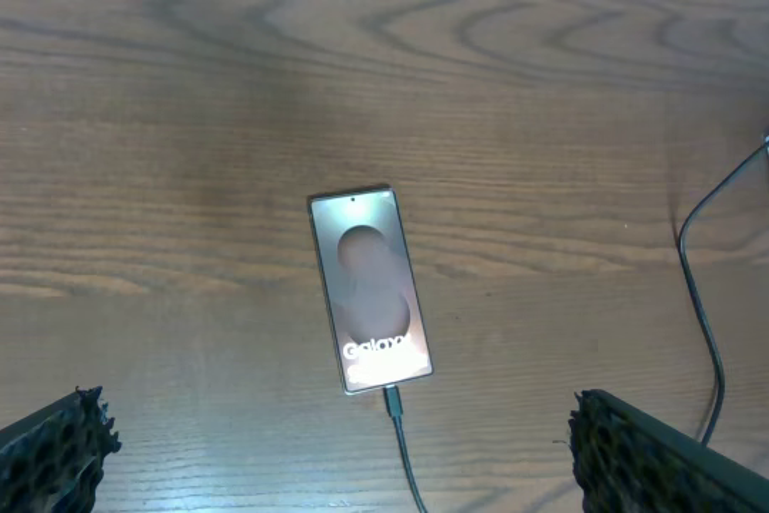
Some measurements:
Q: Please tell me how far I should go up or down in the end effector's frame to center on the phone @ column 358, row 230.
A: 7.9 centimetres down
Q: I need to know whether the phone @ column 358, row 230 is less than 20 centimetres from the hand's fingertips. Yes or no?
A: no
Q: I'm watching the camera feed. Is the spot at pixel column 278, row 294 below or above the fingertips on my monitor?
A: above
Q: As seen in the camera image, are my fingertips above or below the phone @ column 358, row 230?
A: below
